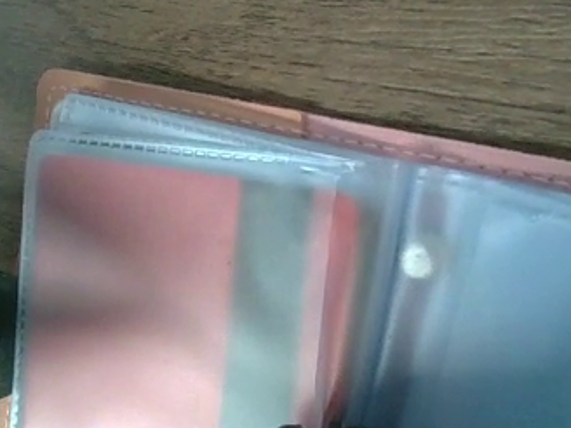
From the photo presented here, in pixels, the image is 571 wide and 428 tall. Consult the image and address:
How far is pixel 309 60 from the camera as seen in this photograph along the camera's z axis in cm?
10.3

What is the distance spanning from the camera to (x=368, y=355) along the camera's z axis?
0.294ft

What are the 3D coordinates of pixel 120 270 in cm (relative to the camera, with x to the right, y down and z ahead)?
(-2.5, 0.9, 10.4)

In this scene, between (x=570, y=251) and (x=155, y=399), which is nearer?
(x=570, y=251)

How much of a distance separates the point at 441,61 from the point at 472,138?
0.01 meters

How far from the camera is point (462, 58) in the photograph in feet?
0.29

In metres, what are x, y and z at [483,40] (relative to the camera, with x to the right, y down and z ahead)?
(0.026, -0.023, 0.088)

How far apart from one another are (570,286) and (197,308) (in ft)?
0.17

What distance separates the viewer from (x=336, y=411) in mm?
91

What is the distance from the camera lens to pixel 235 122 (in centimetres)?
10.8

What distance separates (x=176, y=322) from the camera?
3.96 inches

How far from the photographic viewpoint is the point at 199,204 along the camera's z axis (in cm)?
9.8

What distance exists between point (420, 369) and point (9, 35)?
0.11 meters

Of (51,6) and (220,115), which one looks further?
(51,6)

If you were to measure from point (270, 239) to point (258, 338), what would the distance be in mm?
14

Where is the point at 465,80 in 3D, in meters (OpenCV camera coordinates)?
(0.024, -0.018, 0.089)

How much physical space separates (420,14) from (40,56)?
8.1 cm

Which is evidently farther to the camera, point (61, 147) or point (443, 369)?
point (61, 147)

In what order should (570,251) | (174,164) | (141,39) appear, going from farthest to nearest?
(141,39)
(174,164)
(570,251)

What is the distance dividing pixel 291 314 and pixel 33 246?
0.151 ft

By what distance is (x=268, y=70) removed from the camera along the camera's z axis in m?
0.11

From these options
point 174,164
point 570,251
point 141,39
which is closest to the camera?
point 570,251

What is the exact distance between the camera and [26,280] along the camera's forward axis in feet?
0.37
